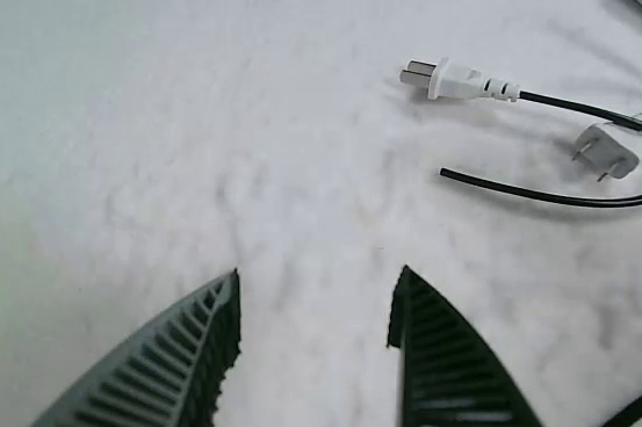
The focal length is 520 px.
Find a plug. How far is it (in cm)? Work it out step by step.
Location: (452, 80)
Endpoints: (401, 78), (498, 79)
Span in pixels = sqrt((498 - 401)^2 + (79 - 78)^2) = 97 px
True span: about 4.3 cm
Depth = focal length * true span / span in pixels = 520 * 4.3 / 97 = 23.1 cm
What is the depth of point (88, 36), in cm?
29.6
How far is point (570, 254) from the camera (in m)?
0.206
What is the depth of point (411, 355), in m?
0.099
